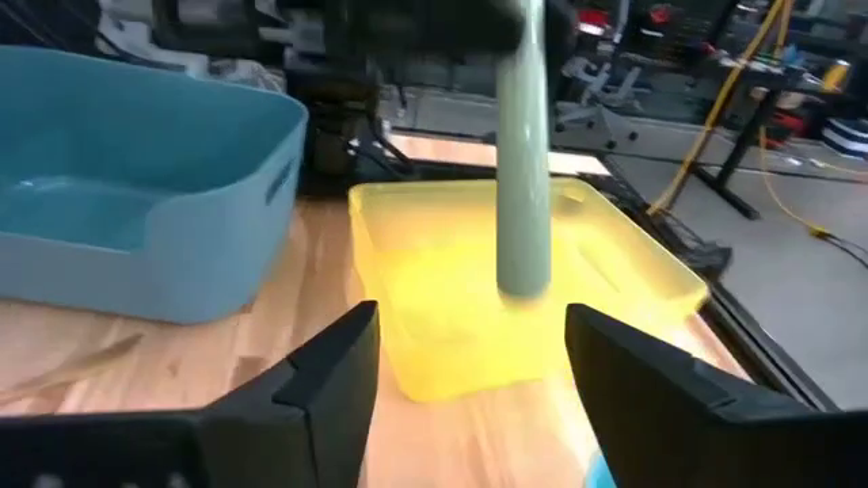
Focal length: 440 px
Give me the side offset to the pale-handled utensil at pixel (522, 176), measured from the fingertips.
0.6 inches to the right
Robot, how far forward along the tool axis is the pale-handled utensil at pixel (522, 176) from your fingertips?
approx. 1.6 inches
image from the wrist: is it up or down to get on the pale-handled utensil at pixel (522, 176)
up
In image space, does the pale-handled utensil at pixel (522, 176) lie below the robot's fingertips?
no
